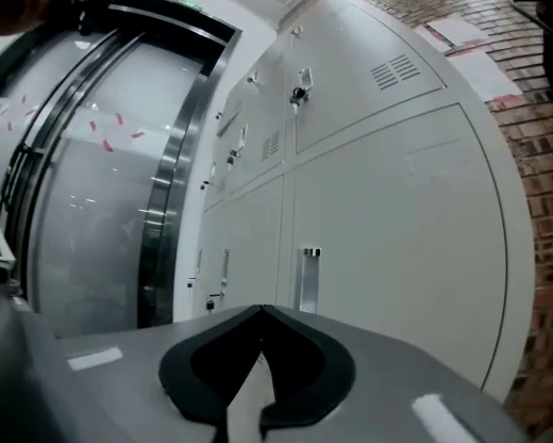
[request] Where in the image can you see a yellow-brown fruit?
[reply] Not in view
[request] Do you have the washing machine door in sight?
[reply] No
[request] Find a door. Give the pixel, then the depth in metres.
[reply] (404, 230), 0.150 m
